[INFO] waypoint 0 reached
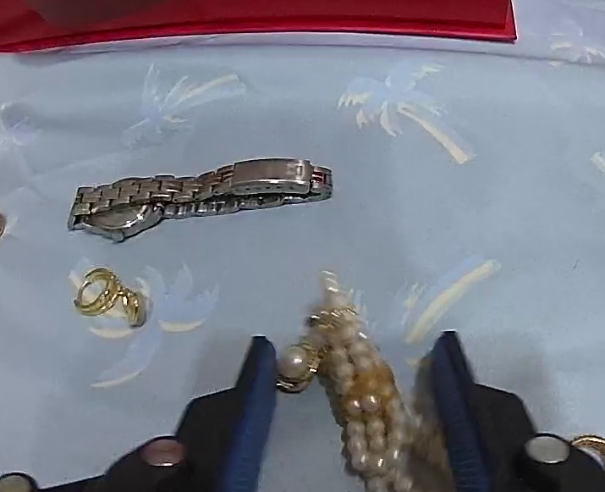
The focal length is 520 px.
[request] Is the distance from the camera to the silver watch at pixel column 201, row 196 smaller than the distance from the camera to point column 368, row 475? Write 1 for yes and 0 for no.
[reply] 0
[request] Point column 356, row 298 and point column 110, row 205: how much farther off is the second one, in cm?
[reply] The gap is 2.7 centimetres.
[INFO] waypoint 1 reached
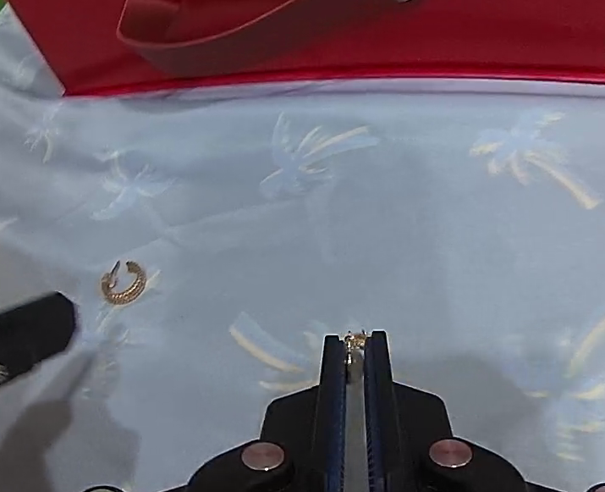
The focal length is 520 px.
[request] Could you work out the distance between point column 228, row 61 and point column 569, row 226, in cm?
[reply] Estimated: 15.6 centimetres.
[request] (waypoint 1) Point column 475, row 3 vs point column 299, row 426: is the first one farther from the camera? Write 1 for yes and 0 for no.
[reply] 1
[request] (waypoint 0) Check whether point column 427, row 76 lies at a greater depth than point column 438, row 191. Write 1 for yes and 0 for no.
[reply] 1
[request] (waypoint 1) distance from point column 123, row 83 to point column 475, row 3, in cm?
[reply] Roughly 20.4 centimetres.
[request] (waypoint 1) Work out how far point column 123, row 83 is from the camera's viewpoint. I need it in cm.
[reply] About 29.0 centimetres.
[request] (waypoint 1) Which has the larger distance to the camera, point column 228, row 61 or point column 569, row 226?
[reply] Probably point column 228, row 61.
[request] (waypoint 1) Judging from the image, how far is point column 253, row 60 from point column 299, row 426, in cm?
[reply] I get 17.5 centimetres.
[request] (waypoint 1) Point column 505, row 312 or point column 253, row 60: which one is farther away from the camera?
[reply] Point column 253, row 60 is further.
